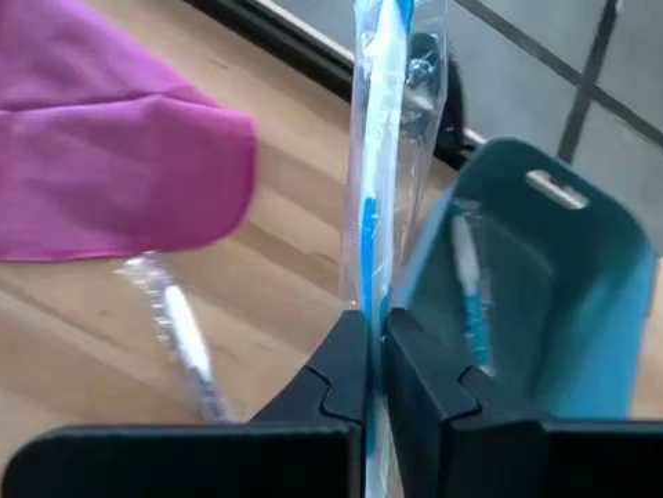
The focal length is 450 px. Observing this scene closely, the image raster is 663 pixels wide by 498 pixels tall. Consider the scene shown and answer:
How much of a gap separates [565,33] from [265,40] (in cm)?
208.6

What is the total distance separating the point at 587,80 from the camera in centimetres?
190.0

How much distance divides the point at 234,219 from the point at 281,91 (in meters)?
0.11

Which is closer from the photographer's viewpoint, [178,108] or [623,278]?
[178,108]

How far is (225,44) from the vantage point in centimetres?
33.3

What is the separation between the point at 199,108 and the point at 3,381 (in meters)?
0.19

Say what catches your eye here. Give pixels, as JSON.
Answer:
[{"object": "blue handle", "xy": [372, 208]}, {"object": "blue-handled toothbrush", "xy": [368, 299]}]

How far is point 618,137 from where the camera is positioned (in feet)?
6.11

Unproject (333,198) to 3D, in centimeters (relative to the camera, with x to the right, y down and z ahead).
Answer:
(0.2, -3.7, 32.8)

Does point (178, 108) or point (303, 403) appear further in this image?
point (178, 108)

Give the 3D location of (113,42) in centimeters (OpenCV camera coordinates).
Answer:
(-13.9, -13.2, 28.4)

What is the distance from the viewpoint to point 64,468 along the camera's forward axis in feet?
0.12

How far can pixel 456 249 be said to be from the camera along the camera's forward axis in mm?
338

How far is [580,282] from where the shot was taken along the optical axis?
0.34 meters

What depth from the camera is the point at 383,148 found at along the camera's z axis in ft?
0.38

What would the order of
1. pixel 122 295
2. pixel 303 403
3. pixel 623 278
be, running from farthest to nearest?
pixel 623 278 → pixel 122 295 → pixel 303 403

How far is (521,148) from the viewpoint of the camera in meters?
0.29

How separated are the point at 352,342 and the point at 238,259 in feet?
0.72
